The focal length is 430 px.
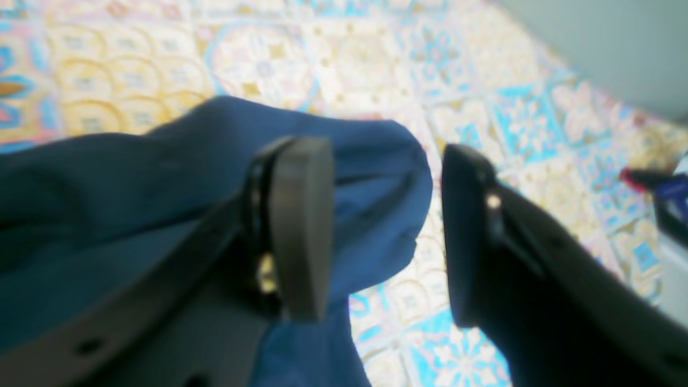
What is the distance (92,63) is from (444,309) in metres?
0.304

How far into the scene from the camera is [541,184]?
41.8 cm

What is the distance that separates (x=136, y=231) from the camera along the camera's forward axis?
0.243 m

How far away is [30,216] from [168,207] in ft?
0.203

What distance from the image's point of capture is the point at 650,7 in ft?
1.350

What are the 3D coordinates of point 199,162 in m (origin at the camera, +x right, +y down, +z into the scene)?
(-0.084, -0.018, 0.262)

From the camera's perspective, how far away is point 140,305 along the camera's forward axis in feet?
0.224

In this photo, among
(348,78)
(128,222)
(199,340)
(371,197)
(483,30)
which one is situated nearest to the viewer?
(199,340)

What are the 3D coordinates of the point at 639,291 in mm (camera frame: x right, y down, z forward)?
(309, 103, 420)

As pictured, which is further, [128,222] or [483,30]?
[483,30]

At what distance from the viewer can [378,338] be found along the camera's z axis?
0.306 metres

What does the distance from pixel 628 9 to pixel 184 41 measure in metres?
0.428

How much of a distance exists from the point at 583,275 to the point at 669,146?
560mm

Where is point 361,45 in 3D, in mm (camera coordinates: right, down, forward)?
(17, -133, 389)

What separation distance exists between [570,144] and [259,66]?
1.099 feet

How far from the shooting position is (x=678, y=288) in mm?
449

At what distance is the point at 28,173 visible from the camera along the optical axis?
22.6 cm

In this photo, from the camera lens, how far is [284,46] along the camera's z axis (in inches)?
14.06

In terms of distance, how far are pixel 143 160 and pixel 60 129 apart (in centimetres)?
6.7

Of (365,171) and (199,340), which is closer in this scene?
(199,340)

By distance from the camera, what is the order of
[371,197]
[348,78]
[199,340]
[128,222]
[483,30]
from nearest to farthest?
[199,340], [128,222], [371,197], [348,78], [483,30]

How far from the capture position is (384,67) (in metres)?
0.390

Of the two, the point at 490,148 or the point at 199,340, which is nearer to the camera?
the point at 199,340
